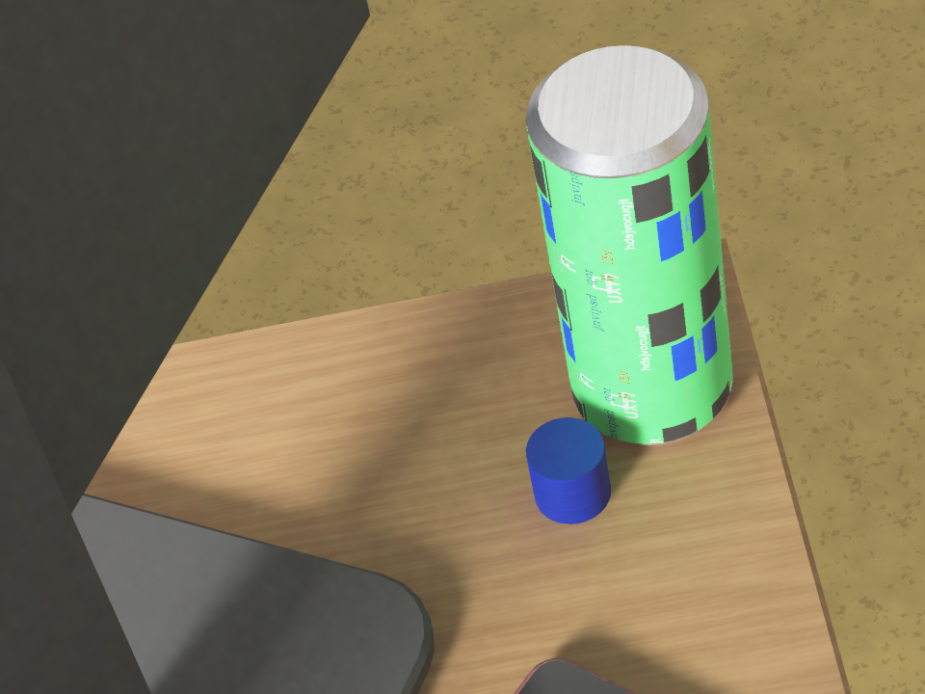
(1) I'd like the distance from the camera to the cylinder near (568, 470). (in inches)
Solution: 30.1 inches
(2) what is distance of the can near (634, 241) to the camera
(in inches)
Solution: 28.2 inches
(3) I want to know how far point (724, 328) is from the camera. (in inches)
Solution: 30.5 inches
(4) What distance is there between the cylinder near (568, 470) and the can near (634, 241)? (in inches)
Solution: 3.4 inches
